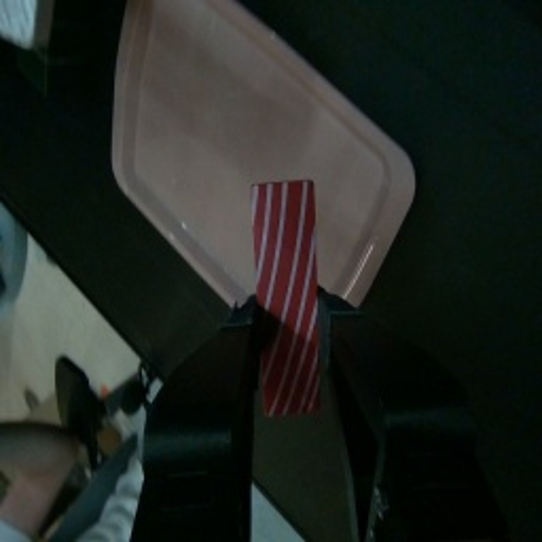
Which is closer to where the photo was taken from, the surface at (324, 422) or the surface at (477, 276)?
Answer:
The surface at (477, 276)
Of the two, the surface at (407, 284) and the surface at (41, 244), which is closest to the camera?
Answer:
The surface at (407, 284)
Tell me the distance between the camera and the surface at (297, 66). (Unit: centimeters)
Answer:
About 18.3 centimetres
Report the point-to-point distance between the surface at (477, 276) and the surface at (324, 422). (Unit: centimeters)
Answer:
About 13.1 centimetres
